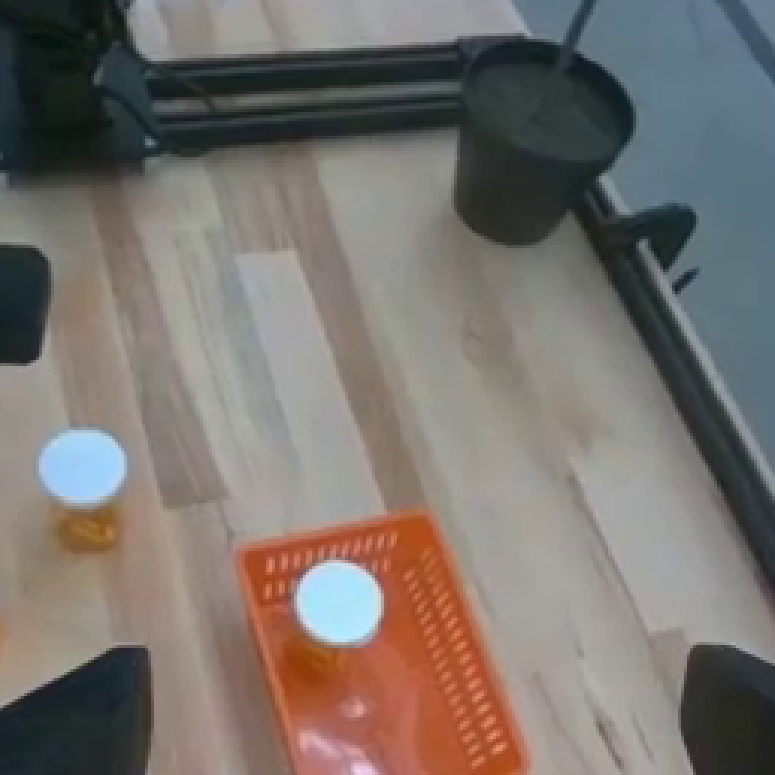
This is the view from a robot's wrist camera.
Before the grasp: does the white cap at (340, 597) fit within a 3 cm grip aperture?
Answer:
No
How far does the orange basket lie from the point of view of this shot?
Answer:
Around 54 cm
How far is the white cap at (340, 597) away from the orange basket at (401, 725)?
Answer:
Around 9 cm
